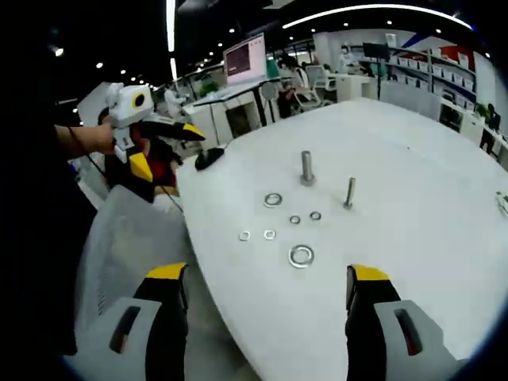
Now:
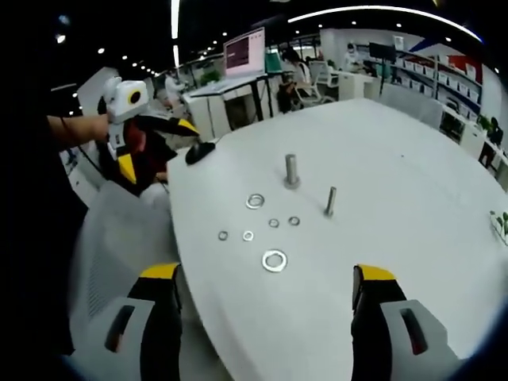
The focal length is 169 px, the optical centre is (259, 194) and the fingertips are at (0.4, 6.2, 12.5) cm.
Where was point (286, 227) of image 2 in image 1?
[307, 223]
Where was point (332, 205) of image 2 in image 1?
[352, 198]
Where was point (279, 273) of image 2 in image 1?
[307, 268]
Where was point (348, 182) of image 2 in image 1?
[361, 175]
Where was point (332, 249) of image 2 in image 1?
[355, 240]
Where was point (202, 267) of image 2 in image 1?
[224, 267]
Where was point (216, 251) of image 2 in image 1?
[237, 251]
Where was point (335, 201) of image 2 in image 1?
[354, 193]
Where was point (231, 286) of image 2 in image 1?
[257, 283]
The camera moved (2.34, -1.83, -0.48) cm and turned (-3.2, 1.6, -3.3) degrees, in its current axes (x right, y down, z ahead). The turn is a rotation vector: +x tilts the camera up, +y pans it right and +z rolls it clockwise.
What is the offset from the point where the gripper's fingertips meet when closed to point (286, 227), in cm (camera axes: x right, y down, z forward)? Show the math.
In image 1: (307, 223)
Lens distortion: too large to triangulate
Depth ≈ 26.1 cm
Right of the camera ≈ 4.1 cm
Down from the camera ≈ 5.3 cm
From the fingertips = (right, down, depth) - fingertips = (4.1, 5.3, 26.1) - (0.4, 6.2, 12.5) = (3.7, -0.9, 13.6) cm
Would the fingertips close on that exact spot? no
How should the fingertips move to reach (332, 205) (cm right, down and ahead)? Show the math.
In image 1: (352, 198)
Lens distortion: too large to triangulate
Depth ≈ 24.8 cm
Right of the camera ≈ 11.5 cm
Down from the camera ≈ 1.9 cm
From the fingertips = (right, down, depth) - fingertips = (11.5, 1.9, 24.8) - (0.4, 6.2, 12.5) = (11.1, -4.3, 12.3) cm
Would the fingertips close on that exact spot? no
